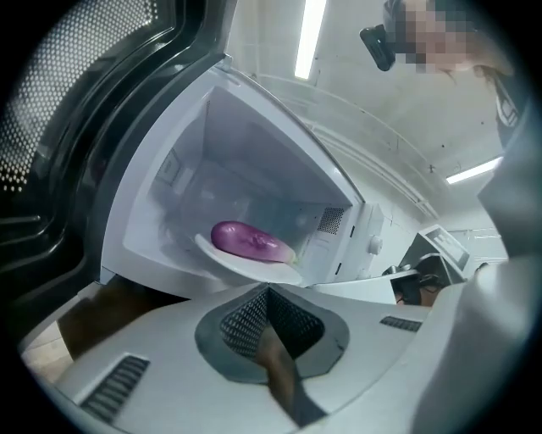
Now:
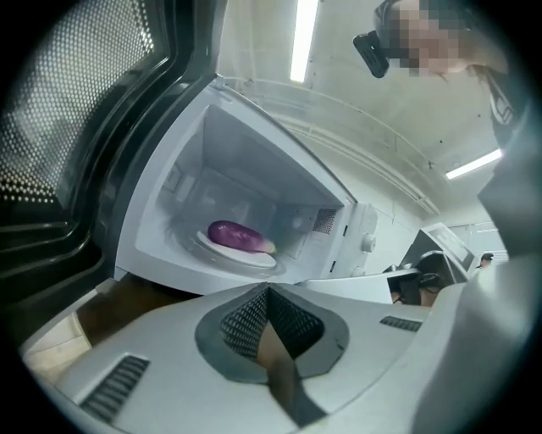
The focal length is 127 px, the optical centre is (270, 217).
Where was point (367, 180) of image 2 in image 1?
[367, 181]
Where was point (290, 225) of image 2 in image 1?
[293, 223]
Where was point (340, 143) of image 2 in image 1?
[343, 143]
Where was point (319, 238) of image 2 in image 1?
[325, 238]
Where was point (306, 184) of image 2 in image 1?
[315, 180]
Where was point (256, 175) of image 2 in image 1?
[259, 169]
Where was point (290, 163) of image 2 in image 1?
[300, 156]
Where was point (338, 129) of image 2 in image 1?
[341, 128]
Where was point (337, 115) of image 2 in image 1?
[340, 114]
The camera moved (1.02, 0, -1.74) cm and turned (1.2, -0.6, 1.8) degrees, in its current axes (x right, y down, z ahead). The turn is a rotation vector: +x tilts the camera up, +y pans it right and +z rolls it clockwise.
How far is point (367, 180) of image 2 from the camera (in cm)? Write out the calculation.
Match in image 1: (367, 181)
Lens distortion: too large to triangulate
Estimated depth ≈ 225.1 cm
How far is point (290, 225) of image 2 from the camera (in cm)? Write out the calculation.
Match in image 1: (293, 223)
Lens distortion: small
With the camera's turn undone = (293, 223) rotated by (-1.2, 0.6, -1.8) degrees = (295, 225)
Shift in x = 295 − 290 = 5 px, too small to triangulate
Estimated depth ≈ 34.4 cm
